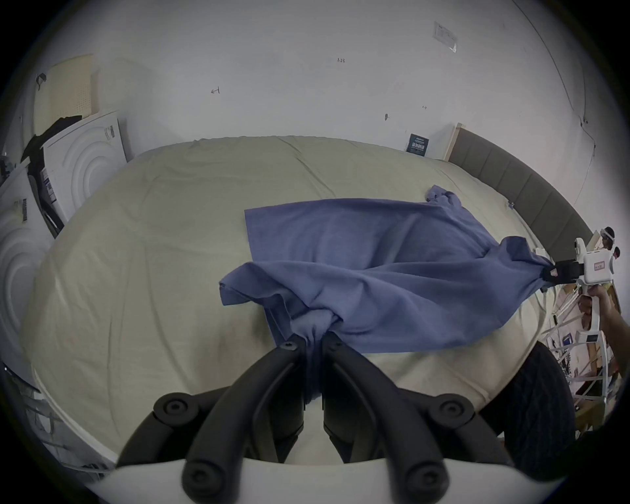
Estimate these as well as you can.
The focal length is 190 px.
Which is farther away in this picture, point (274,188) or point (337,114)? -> point (337,114)
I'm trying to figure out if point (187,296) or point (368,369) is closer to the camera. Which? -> point (368,369)
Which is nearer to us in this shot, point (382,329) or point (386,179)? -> point (382,329)
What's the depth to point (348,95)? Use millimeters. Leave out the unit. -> 784
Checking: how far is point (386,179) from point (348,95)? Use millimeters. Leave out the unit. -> 714
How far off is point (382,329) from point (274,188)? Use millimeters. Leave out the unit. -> 338
